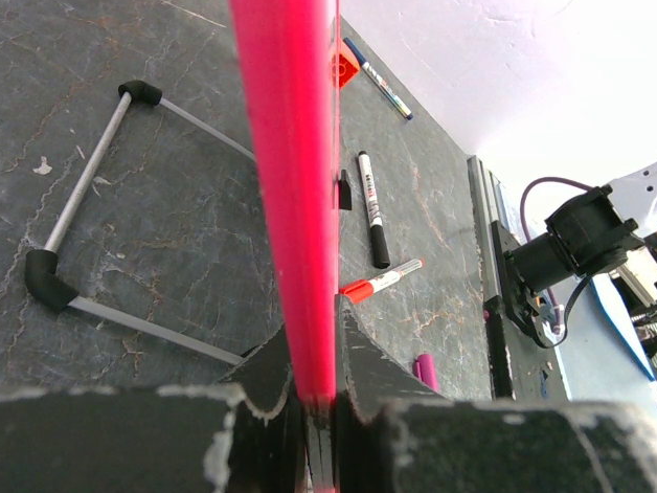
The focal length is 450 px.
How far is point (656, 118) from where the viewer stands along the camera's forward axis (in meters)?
0.732

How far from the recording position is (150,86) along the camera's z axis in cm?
27.2

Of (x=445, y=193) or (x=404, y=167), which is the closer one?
(x=404, y=167)

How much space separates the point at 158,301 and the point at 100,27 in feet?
0.615

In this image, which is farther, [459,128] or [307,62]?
[459,128]

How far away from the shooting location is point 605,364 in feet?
2.313

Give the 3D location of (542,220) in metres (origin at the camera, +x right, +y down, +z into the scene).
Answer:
(0.415, -0.051, 0.878)

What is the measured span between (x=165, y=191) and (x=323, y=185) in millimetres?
216

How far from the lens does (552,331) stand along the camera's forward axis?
567mm

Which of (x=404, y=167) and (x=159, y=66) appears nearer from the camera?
(x=159, y=66)

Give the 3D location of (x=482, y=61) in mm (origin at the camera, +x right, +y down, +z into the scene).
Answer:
(247, -296, 722)

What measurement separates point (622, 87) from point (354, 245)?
62.1 centimetres

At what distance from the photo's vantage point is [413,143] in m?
0.609

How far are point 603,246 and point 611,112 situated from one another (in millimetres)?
370

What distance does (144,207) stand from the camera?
0.762 ft

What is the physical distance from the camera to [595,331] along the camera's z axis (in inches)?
30.57

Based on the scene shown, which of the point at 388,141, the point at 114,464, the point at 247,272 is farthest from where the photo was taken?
the point at 388,141

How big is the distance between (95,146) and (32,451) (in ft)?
0.757

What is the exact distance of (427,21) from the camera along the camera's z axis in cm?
69.9

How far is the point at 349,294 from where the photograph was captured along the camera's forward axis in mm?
311

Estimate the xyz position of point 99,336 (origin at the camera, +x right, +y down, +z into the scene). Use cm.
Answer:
(-9.2, 3.6, 18.2)

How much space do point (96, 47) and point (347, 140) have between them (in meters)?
0.247

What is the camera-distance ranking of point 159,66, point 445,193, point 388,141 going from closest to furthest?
point 159,66 → point 388,141 → point 445,193
